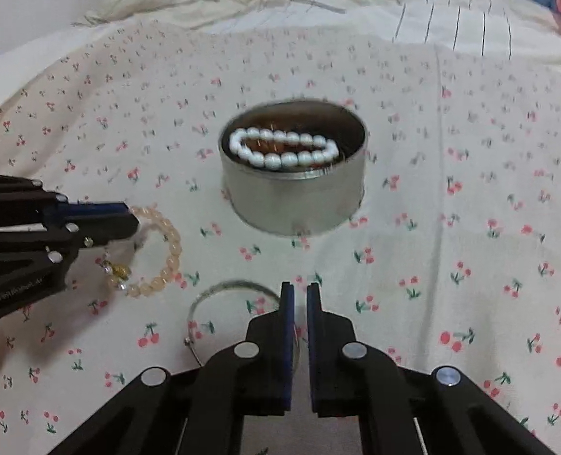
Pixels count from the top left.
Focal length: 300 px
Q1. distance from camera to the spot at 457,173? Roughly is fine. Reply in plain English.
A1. The spot at 457,173 appears at a camera distance of 189 mm.

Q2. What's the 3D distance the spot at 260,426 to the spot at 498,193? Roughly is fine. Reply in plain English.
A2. The actual distance between the spot at 260,426 and the spot at 498,193 is close to 207 mm.

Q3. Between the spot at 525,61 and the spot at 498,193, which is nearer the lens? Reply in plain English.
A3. Comparing the spot at 498,193 and the spot at 525,61, the smaller distance from the camera belongs to the spot at 498,193.

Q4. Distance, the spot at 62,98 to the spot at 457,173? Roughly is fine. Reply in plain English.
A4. The real-world distance between the spot at 62,98 and the spot at 457,173 is approximately 502 mm.

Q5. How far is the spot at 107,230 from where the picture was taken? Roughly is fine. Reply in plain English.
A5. In camera coordinates, the spot at 107,230 has a depth of 154 mm.

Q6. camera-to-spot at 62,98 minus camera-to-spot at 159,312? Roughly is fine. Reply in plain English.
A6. Along the optical axis, the spot at 62,98 is offset behind the spot at 159,312 by 164 mm.

